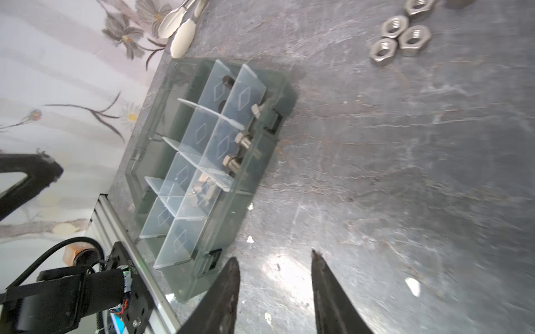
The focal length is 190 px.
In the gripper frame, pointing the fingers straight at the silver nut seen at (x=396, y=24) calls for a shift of 13.6 cm to the right and 11.8 cm up.
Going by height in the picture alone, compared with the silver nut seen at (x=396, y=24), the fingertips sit lower.
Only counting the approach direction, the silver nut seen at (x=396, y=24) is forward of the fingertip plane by 18.3 cm.
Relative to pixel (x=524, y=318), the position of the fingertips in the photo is higher.
